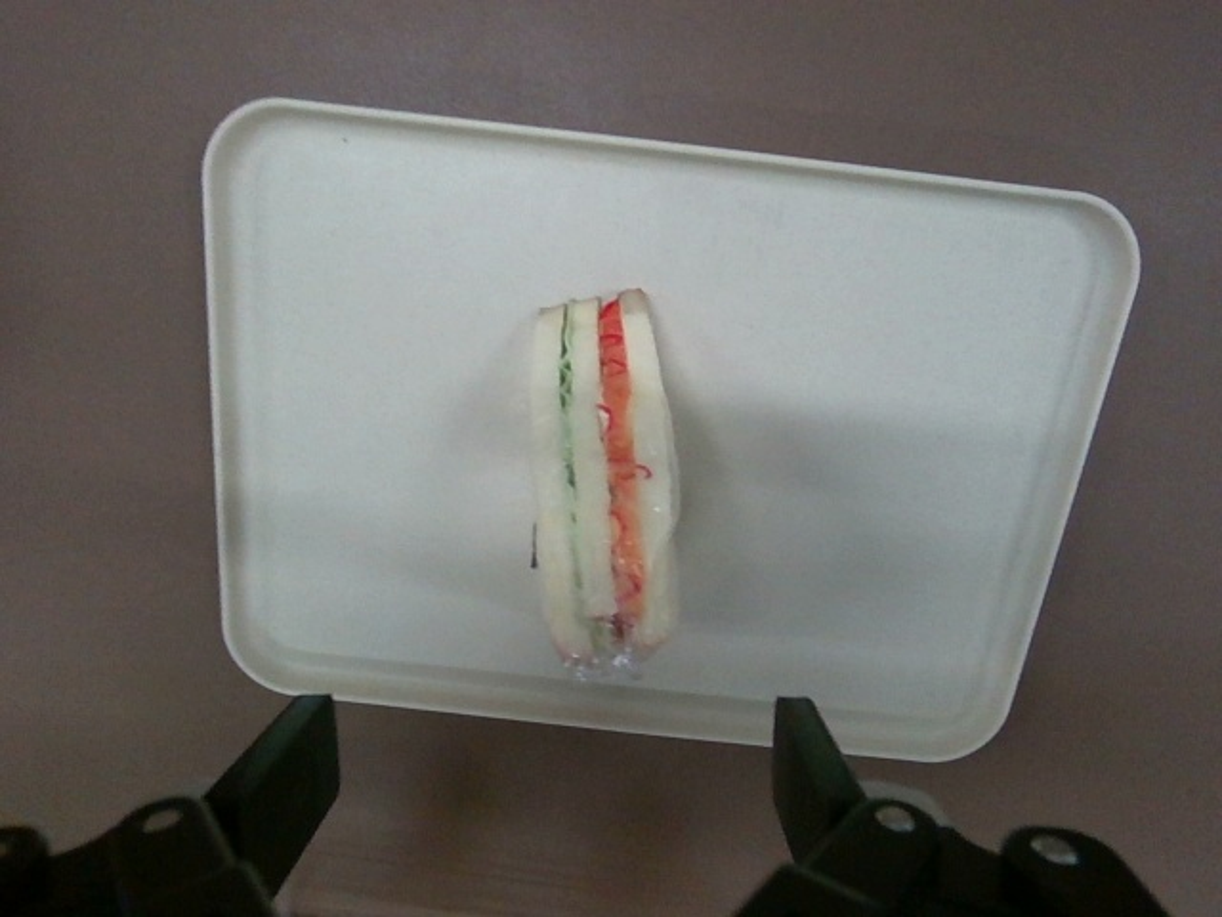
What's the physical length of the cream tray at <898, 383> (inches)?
15

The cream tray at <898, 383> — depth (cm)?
32

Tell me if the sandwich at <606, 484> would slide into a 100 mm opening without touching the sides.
yes

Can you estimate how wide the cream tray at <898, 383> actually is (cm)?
27

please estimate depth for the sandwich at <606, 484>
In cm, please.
27

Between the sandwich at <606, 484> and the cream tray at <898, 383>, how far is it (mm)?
143

